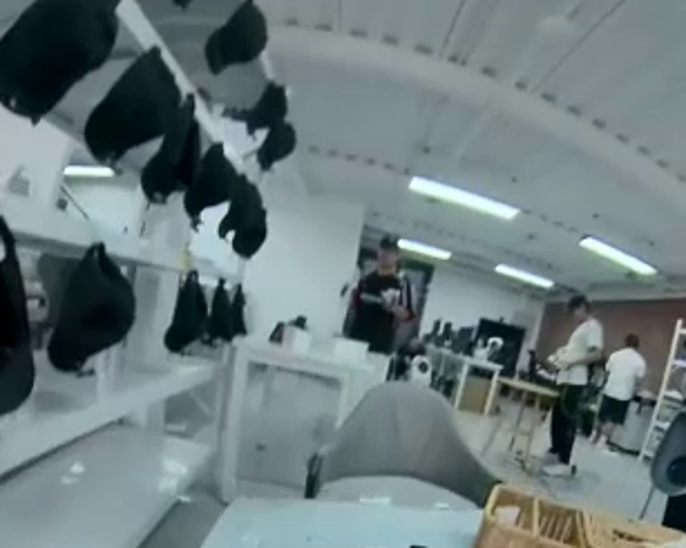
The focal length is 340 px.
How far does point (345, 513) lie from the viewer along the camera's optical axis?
0.413 m

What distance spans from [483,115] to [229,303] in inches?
91.31

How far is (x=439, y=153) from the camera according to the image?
11.636 feet

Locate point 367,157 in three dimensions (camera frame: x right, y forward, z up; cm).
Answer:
(26.6, 407.7, 136.4)

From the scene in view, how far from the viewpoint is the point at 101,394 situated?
754 mm

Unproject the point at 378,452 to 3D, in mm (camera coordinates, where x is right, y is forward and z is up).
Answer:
(91, 823, -480)

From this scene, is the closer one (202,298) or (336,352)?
(202,298)

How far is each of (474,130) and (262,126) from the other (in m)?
1.997

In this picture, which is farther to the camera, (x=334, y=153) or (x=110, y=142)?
(x=334, y=153)

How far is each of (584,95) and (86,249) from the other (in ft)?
9.444

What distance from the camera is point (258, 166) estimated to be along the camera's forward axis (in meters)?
1.765

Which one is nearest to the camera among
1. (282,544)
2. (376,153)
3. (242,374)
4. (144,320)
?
(282,544)

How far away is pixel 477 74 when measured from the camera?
2290 millimetres

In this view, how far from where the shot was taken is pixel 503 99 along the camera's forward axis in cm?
228.4

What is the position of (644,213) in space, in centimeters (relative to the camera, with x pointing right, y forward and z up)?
(312.7, 293.5, 88.1)

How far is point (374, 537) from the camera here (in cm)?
35.8

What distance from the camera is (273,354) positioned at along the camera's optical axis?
134.7cm

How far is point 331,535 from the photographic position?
353 millimetres

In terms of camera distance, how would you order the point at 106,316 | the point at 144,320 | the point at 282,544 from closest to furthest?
the point at 282,544 < the point at 106,316 < the point at 144,320

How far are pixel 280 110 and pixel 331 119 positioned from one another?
2.259 meters

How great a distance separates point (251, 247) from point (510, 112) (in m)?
2.050

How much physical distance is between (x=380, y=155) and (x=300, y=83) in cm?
127.0

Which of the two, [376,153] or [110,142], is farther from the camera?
[376,153]
